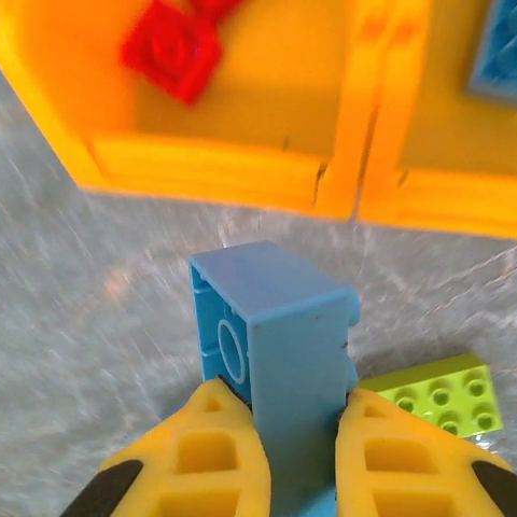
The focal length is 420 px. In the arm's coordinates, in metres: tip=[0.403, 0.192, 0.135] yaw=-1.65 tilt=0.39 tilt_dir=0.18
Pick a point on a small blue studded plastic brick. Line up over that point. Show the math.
Small blue studded plastic brick: at (274, 323)
Spot straight below the gripper: (330, 308)
Gap right in the image ~ -0.003 m
Gap up in the image ~ 0.026 m (as if seen from straight overhead; perspective puts the point's pixel below the landing spot)
Image right, in the arm's axes = (cos(yaw), sin(yaw)) = (cos(-1.65), sin(-1.65)) = (-0.079, -0.997)
Image up, in the arm's axes = (-sin(yaw), cos(yaw)) = (0.997, -0.079)
Move = gap right * image right + gap up * image up = -0.003 * (-0.079, -0.997) + 0.026 * (0.997, -0.079) = (0.026, 0.001) m
Goal = tip + move = (0.403, 0.192) + (0.026, 0.001) = (0.429, 0.193) m
Length of the move = sqrt(0.026**2 + 0.001**2) = 0.026 m
Lined up already (within 0.02 m)? 0.026 >= 0.02, so no
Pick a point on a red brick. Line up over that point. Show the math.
Red brick: at (171, 50)
Spot straight below the gripper: (330, 308)
Gap right in the image ~ -0.067 m
Gap up in the image ~ 0.116 m
Image right, in the arm's axes = (cos(yaw), sin(yaw)) = (cos(-1.65), sin(-1.65)) = (-0.079, -0.997)
Image up, in the arm's axes = (-sin(yaw), cos(yaw)) = (0.997, -0.079)
Move = gap right * image right + gap up * image up = -0.067 * (-0.079, -0.997) + 0.116 * (0.997, -0.079) = (0.121, 0.058) m
Goal = tip + move = (0.403, 0.192) + (0.121, 0.058) = (0.524, 0.250) m
Length of the move = sqrt(0.121**2 + 0.058**2) = 0.134 m
Lined up already (within 0.02 m)? 0.134 >= 0.02, so no
